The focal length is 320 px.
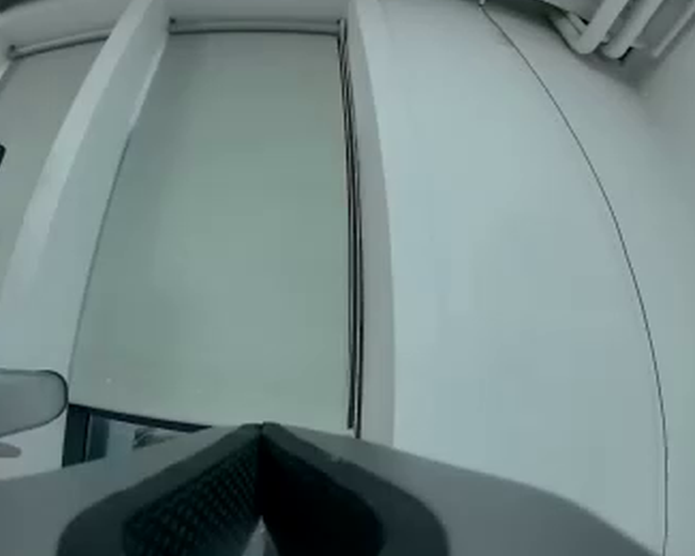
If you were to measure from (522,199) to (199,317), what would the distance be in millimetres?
855

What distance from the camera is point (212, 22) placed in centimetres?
104.2

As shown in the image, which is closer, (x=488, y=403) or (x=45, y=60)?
(x=488, y=403)

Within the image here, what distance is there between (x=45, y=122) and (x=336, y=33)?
1.216 m

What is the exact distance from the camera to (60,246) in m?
0.548

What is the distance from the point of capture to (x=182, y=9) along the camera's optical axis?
0.958 metres

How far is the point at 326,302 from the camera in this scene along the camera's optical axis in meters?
0.812

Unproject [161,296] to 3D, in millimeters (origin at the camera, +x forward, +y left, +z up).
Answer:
(710, 456, -48)

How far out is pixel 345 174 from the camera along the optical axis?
37.16 inches

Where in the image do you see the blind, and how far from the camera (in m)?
[221, 223], 0.807 m

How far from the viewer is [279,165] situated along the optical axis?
35.63 inches

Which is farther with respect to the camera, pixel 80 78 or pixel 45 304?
pixel 80 78

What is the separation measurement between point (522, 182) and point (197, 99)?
1023 millimetres

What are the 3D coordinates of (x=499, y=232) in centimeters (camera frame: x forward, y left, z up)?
(74.7, -35.3, 10.3)

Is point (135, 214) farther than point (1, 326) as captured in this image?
Yes

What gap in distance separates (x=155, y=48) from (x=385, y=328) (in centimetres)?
125.6

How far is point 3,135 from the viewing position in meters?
0.736

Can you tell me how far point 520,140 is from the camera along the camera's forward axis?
34.74 inches
